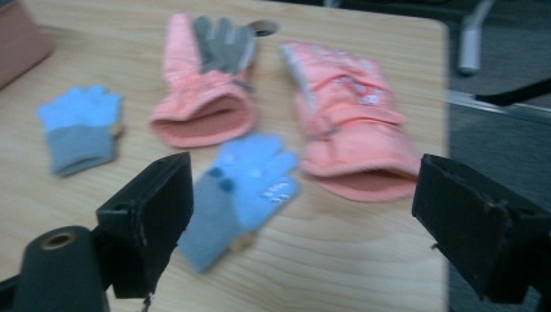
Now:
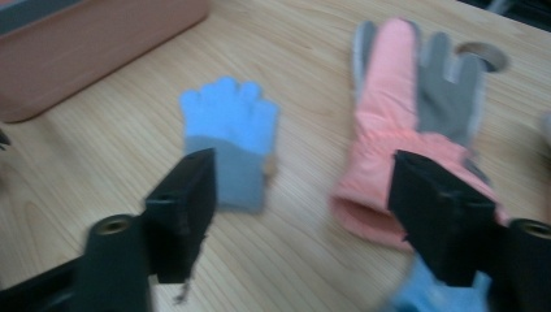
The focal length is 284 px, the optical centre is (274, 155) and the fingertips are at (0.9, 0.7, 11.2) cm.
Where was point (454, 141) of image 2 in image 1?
[225, 72]
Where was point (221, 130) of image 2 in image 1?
[74, 120]
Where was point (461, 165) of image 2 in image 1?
[229, 83]
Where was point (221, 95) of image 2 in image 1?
[71, 100]
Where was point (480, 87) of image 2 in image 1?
[249, 43]
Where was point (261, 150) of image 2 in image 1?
[107, 122]
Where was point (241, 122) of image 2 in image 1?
[89, 111]
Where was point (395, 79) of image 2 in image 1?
[182, 48]
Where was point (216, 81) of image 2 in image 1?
[66, 92]
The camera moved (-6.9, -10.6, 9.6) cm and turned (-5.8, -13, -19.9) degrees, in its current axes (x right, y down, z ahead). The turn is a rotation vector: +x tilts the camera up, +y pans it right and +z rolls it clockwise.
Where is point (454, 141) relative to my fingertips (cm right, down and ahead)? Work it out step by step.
Same point in image 1: (225, 72)
Lens distortion: small
With the camera's turn undone = (225, 72) rotated by (5.8, 13, 19.9) degrees = (325, 39)
Shift in x = 325 - 454 = -129 px
Pixels from centre = 325 - 274 = 51 px
Depth = (focal length · move right - pixels from centre · move ahead) / shift = (284 · (-6.9) - 51 · 9.6) / (-129) = (-1959.6 - 489.6) / (-129) = -2449.2 / (-129) = 19.0 cm
Right of the camera = (x - centre x) · depth / focal length = (454 - 274) · 19.0 / 284 = 12.0 cm
Down from the camera = (y - centre y) · depth / focal length = (141 - 155) · 19.0 / 284 = -0.9 cm
From the fingertips = (right, down, depth) - fingertips = (12.0, -0.9, 19.0) - (0.9, 0.7, 11.2) = (11.1, -1.6, 7.8) cm
Between the fingers? no
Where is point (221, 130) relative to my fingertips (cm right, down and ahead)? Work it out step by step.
Same point in image 1: (74, 120)
Lens distortion: small
With the camera's turn undone = (74, 120) rotated by (5.8, 13, 19.9) degrees = (179, 46)
Shift in y = 46 - 130 = -84 px
Pixels from centre = 46 - 155 = -109 px
Depth = (focal length · move down - pixels from centre · move ahead) / shift = (284 · (-10.6) - (-109) · 9.6) / (-84) = (-3010.4 - (-1046.4)) / (-84) = -1964 / (-84) = 23.4 cm
Right of the camera = (x - centre x) · depth / focal length = (221 - 274) · 23.4 / 284 = -4.4 cm
Down from the camera = (y - centre y) · depth / focal length = (130 - 155) · 23.4 / 284 = -2.1 cm
From the fingertips = (right, down, depth) - fingertips = (-4.4, -2.1, 23.4) - (0.9, 0.7, 11.2) = (-5.3, -2.8, 12.2) cm
Between the fingers? no
